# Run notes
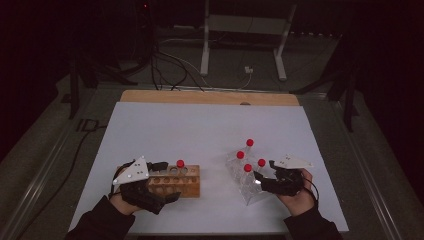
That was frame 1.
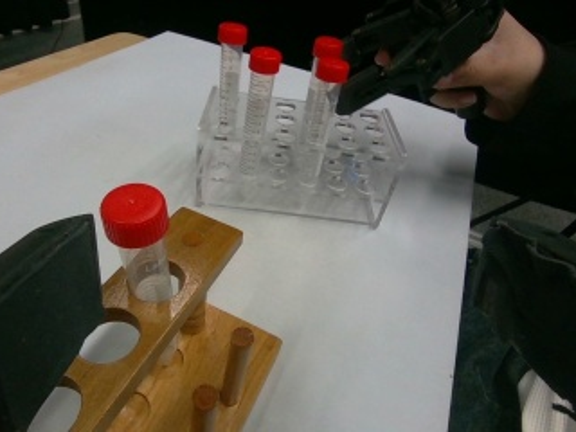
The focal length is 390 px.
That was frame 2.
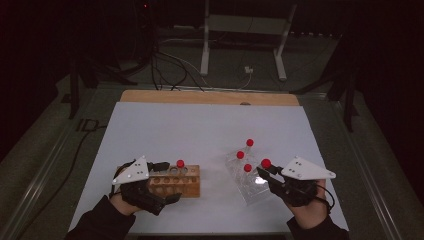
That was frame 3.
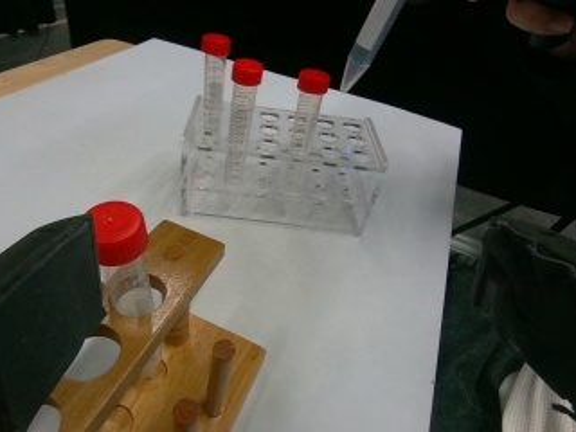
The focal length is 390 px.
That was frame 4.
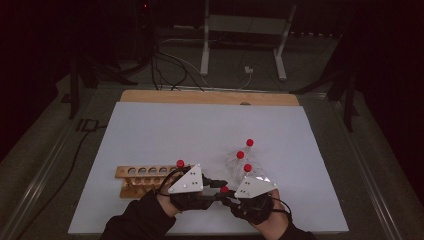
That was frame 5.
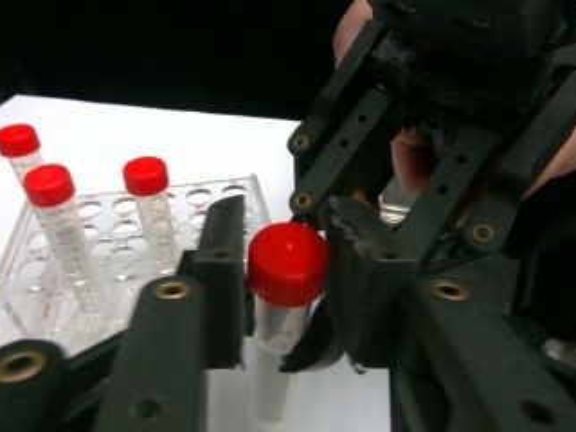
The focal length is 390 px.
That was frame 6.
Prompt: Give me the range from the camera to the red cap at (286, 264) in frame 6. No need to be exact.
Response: 10 centimeters

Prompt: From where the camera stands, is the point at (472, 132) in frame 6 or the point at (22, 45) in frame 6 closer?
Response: the point at (472, 132) in frame 6

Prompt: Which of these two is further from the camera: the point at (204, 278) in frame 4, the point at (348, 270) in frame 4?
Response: the point at (348, 270) in frame 4

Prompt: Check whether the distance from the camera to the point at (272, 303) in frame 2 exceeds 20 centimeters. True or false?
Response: true

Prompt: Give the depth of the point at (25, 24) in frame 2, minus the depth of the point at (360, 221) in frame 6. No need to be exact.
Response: 197 centimeters

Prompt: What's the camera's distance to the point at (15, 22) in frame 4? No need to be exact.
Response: 203 centimeters

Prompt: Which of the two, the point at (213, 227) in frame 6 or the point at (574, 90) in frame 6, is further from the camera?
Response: the point at (574, 90) in frame 6

